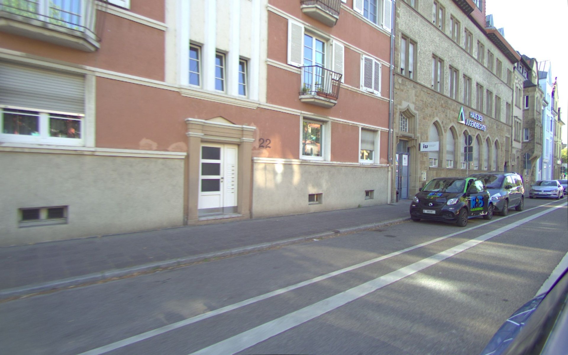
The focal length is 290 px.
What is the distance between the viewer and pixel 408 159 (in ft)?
55.0

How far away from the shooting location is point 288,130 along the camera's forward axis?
1019cm

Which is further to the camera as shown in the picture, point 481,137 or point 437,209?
point 481,137

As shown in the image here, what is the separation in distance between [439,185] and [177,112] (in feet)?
31.3

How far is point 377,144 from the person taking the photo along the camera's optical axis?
45.8 ft

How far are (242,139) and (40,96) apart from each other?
479 cm

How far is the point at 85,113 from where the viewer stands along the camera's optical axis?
6441 millimetres

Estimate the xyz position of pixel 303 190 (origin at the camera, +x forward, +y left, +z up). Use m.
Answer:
(10.67, -0.86, -0.57)

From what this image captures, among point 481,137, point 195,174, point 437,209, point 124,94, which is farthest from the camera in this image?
point 481,137

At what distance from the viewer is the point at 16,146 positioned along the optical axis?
558 cm

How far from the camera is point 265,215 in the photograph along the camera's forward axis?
9.50 metres

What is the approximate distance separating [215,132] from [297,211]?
13.3 feet

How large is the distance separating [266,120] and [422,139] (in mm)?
11198

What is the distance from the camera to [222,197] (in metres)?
8.81

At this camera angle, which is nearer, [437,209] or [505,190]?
[437,209]

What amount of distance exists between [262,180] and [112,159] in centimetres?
430

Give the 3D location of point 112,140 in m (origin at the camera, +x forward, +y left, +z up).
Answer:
(6.73, 3.85, 0.73)

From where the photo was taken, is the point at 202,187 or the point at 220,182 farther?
the point at 202,187

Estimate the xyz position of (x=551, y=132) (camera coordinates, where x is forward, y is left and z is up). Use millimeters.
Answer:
(42092, -38898, 5716)

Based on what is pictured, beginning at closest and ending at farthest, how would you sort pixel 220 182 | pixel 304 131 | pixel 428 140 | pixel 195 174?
pixel 195 174, pixel 220 182, pixel 304 131, pixel 428 140

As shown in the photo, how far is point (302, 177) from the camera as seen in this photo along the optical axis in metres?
10.6

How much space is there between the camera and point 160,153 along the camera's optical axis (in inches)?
288

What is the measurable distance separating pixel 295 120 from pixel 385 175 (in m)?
6.30
